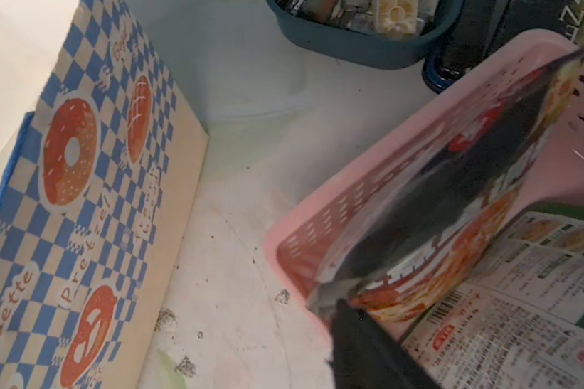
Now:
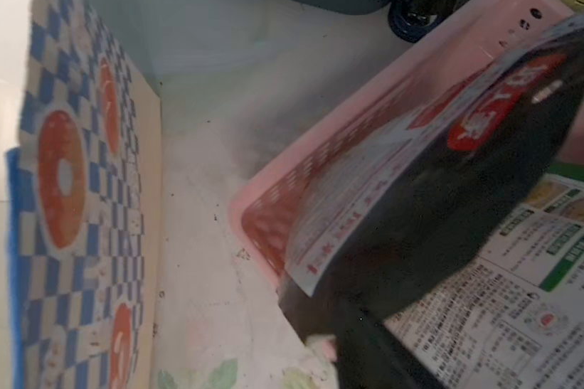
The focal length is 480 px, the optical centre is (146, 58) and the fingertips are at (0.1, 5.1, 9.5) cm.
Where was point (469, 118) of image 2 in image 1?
[468, 127]
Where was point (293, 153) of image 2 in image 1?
[327, 190]
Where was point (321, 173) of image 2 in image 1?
[356, 213]
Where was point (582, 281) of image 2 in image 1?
out of view
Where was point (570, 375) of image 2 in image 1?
out of view
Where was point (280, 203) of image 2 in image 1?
[317, 245]
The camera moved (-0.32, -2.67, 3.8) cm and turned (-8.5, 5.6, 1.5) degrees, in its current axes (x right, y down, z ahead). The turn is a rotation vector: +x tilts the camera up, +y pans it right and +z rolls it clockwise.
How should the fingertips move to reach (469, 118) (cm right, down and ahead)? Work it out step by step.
Same point in image 1: (468, 127)
Lens distortion: small
With the camera's turn undone = (468, 127) rotated by (8.5, -5.6, -1.5) degrees = (402, 46)
Parallax in y = 46 - 118 = -72 px
Pixels from centre = 46 - 58 = -12 px
Depth = (focal length · move down - pixels from centre · move ahead) / parallax = (480 · (-2.67) - (-12) · 3.8) / (-72) = (-1281.6 - (-45.6)) / (-72) = -1236 / (-72) = 17.2 cm
Right of the camera = (x - centre x) · depth / focal length = (469 - 146) · 17.2 / 480 = 11.6 cm
Down from the camera = (y - centre y) · depth / focal length = (118 - 58) · 17.2 / 480 = 2.1 cm
From the fingertips = (right, down, depth) - fingertips = (11.6, 2.1, 17.2) - (0.1, 5.1, 9.5) = (11.5, -3.0, 7.7) cm
Between the fingers? no
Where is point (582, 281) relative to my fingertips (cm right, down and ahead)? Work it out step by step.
Same point in image 1: out of view, so can't triangulate
Depth by eye ≈ 24.0 cm
Right of the camera ≈ 21.9 cm
Down from the camera ≈ 10.4 cm
From the fingertips = (right, down, depth) - fingertips = (21.9, 10.4, 24.0) - (0.1, 5.1, 9.5) = (21.8, 5.3, 14.5) cm
Between the fingers? no
